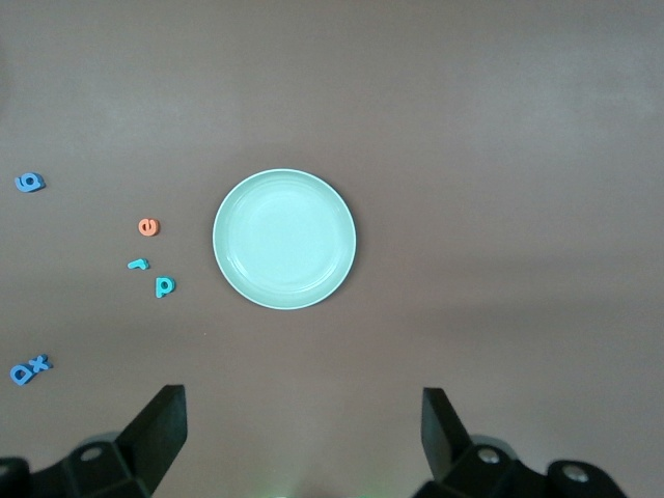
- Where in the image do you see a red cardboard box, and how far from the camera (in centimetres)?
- This photo doesn't show any red cardboard box.
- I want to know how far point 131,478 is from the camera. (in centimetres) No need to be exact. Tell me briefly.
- That's 10 centimetres.
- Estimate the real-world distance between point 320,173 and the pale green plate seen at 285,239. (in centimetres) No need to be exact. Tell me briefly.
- About 11 centimetres.
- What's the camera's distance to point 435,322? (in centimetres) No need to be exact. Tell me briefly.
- About 61 centimetres from the camera.
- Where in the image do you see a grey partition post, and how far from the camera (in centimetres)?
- I can't tell, because I don't see any grey partition post.
